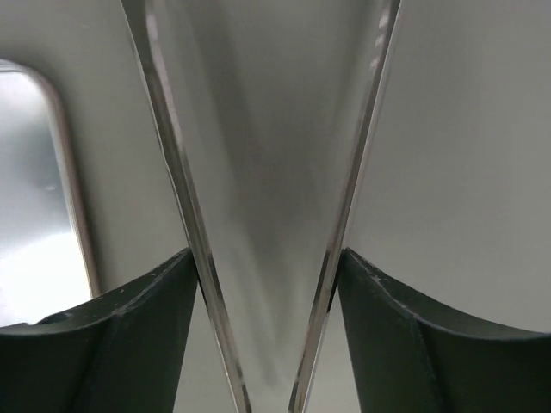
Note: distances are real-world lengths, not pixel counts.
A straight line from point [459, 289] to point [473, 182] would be 5.5 cm long.
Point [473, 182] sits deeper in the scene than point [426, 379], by 8.6 cm.
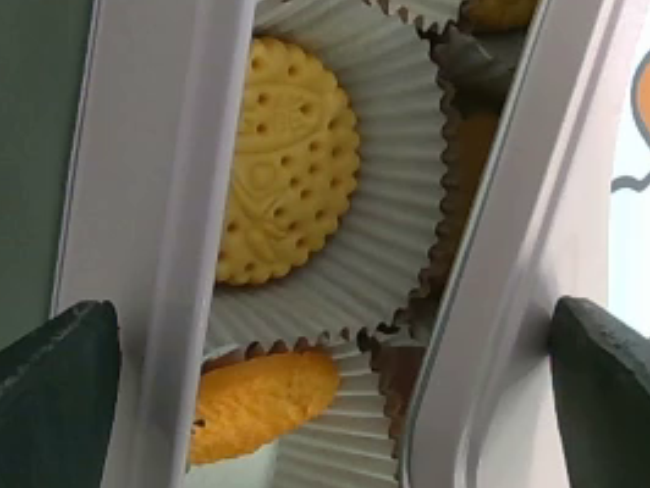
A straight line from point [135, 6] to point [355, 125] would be 5.4 cm long.
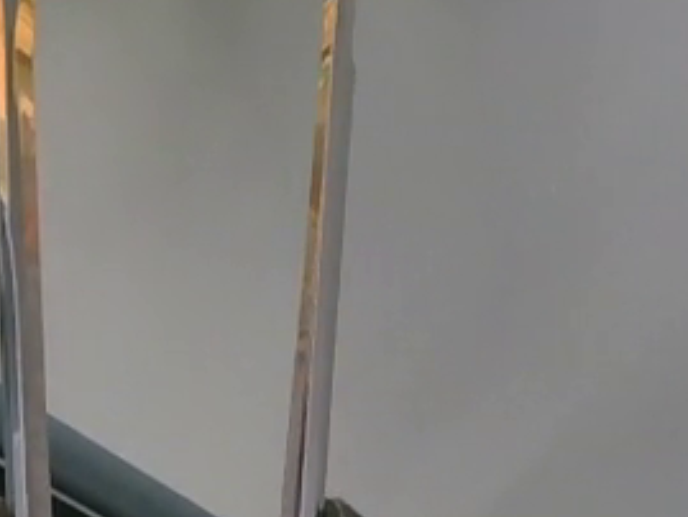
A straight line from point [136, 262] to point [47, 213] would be 2.5 cm long.
